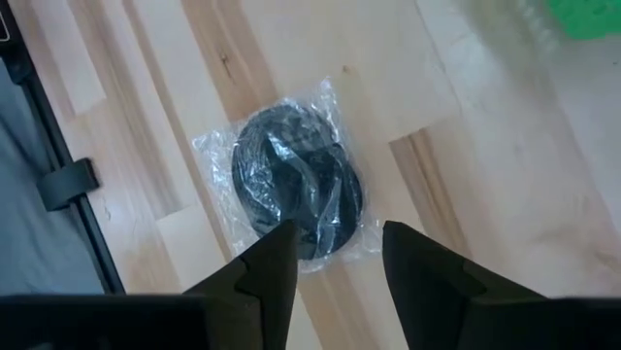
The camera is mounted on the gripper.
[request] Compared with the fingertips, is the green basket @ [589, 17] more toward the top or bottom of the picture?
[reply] top
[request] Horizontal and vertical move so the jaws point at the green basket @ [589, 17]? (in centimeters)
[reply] 11.2 right, 7.2 up
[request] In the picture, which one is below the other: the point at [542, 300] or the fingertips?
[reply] the point at [542, 300]
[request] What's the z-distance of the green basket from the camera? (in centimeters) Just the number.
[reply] 13.8
